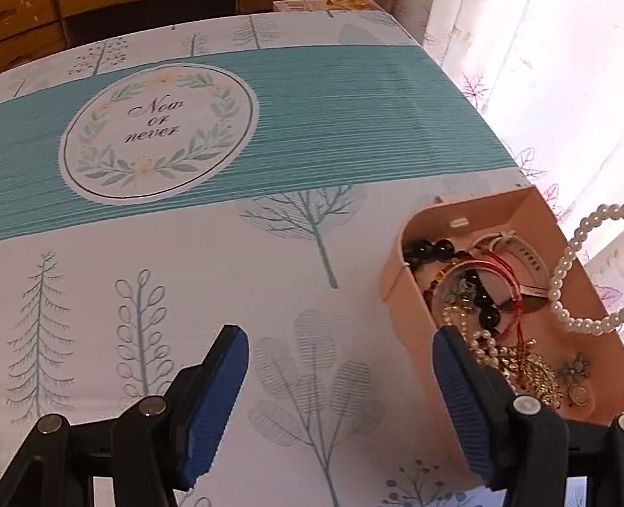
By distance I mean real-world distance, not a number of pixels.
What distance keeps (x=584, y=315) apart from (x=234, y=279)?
0.245 meters

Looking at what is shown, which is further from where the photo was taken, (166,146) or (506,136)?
(506,136)

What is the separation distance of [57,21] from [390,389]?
1118 mm

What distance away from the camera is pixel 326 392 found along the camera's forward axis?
21.2 cm

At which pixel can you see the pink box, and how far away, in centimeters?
(606, 364), 19.4 centimeters

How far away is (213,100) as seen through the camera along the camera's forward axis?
34.4 cm

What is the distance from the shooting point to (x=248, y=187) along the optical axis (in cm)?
28.8

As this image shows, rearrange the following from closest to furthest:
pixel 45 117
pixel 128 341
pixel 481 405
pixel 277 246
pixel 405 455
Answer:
1. pixel 481 405
2. pixel 405 455
3. pixel 128 341
4. pixel 277 246
5. pixel 45 117

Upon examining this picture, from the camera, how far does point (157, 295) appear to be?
237mm

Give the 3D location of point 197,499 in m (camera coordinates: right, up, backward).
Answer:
(-0.067, -0.139, -0.173)

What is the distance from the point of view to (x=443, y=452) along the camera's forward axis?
0.635ft

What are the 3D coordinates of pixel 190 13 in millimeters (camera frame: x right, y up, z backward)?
(-331, 615, -800)

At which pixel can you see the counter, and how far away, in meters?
(106,321), 0.223 meters

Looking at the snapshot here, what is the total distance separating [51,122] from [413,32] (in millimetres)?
772

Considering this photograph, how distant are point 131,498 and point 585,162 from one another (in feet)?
1.759

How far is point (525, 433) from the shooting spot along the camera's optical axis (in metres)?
0.065

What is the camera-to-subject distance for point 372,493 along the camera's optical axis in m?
0.181

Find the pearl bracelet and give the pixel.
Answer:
(599, 267)

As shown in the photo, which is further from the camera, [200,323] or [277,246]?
[277,246]

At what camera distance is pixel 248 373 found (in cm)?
21.6
